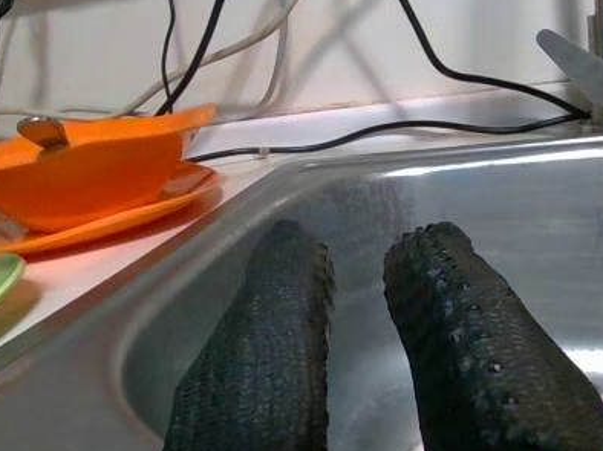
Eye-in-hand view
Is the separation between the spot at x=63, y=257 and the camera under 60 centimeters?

Yes

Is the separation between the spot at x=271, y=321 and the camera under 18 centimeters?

Yes

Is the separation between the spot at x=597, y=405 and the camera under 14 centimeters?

Yes

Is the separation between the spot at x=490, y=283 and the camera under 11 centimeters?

Yes

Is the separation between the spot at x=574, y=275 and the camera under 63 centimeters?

Yes

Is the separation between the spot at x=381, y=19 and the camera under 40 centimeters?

No

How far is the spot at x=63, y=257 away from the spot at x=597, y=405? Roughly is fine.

34 centimeters

